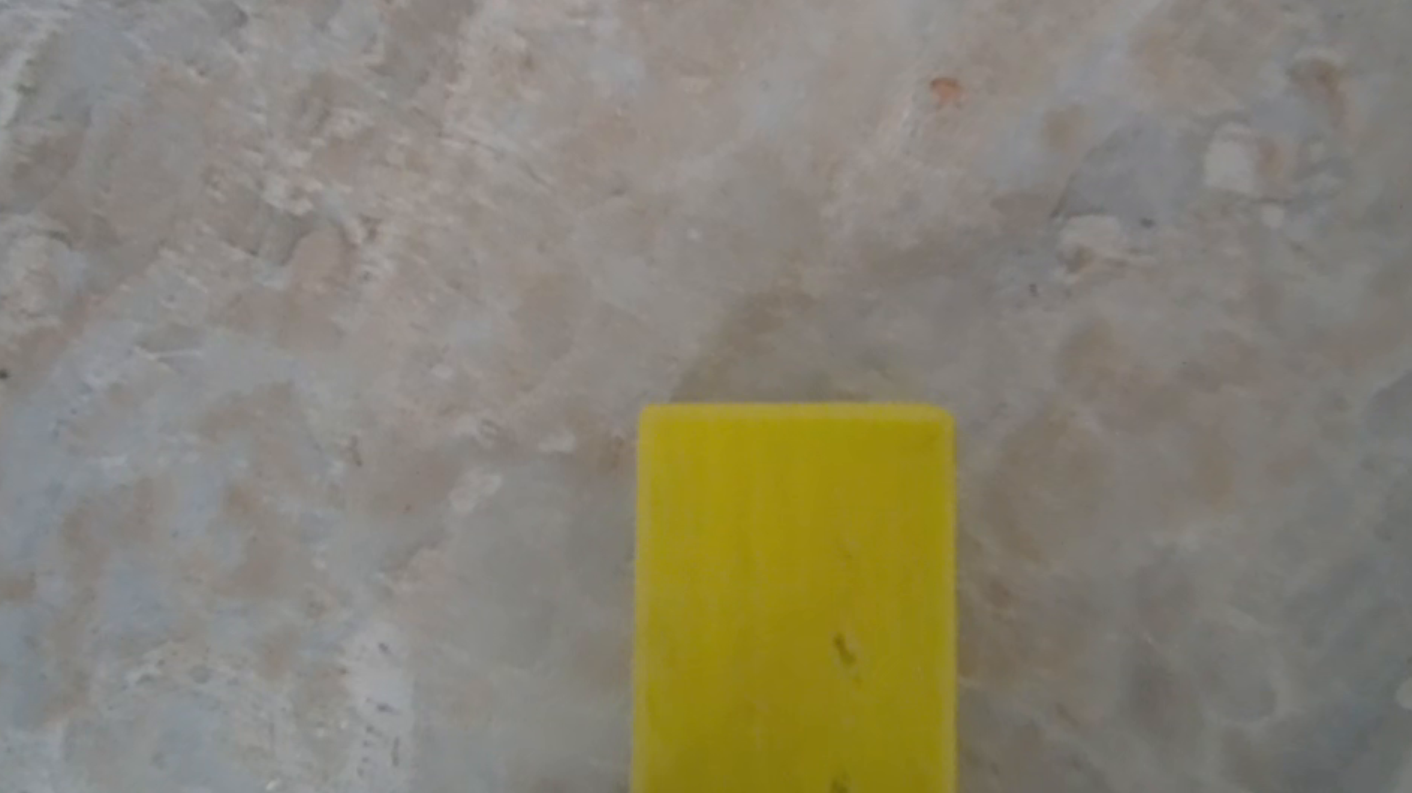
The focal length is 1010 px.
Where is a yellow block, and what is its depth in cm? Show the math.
Position in the image: (792, 736)
Edges: (632, 780), (954, 783)
Span in the image = sqrt((954 - 632)^2 + (783 - 780)^2) = 322 px
Actual span ≈ 2.7 cm
Distance from the camera = focal length * actual span / span in the image = 1010 * 2.7 / 322 = 8.5 cm
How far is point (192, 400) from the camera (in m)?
0.111
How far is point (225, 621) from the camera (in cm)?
10.7
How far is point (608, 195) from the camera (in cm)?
11.0
